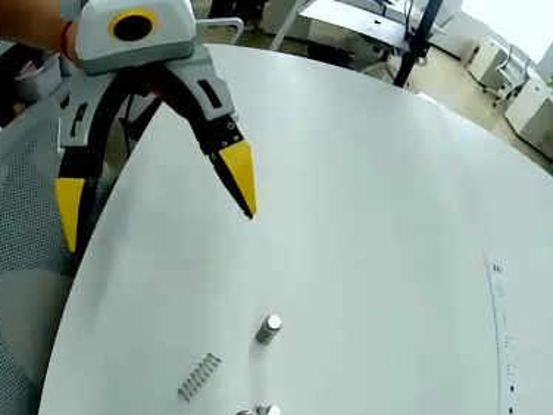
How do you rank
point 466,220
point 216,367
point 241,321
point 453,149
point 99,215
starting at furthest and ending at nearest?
point 453,149 → point 466,220 → point 99,215 → point 241,321 → point 216,367

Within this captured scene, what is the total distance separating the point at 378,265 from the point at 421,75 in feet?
10.61

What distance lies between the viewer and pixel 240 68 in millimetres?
606

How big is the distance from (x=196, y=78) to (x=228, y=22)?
1.33m

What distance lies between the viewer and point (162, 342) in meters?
0.27

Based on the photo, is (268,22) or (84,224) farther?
(268,22)

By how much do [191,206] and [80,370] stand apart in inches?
8.96

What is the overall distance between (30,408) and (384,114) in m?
0.75

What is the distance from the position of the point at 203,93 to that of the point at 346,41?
285.5 cm

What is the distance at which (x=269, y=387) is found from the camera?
0.862 ft

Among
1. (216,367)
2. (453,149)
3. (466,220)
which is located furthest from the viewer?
(453,149)

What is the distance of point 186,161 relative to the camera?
1.366 feet

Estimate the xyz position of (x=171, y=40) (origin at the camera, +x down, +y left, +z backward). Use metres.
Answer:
(-0.112, 0.062, -0.174)

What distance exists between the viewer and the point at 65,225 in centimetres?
16.2

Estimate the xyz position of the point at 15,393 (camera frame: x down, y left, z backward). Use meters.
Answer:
(0.177, 0.272, -0.195)

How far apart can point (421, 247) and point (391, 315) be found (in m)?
0.12

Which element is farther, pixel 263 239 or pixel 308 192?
pixel 308 192

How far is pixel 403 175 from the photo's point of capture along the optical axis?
0.49 metres

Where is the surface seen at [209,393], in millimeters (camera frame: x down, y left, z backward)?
(172, 60, -248)

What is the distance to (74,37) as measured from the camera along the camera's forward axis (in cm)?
19.3

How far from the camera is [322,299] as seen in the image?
332 mm

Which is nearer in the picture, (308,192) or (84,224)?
(84,224)

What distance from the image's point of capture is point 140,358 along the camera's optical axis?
25.3 cm
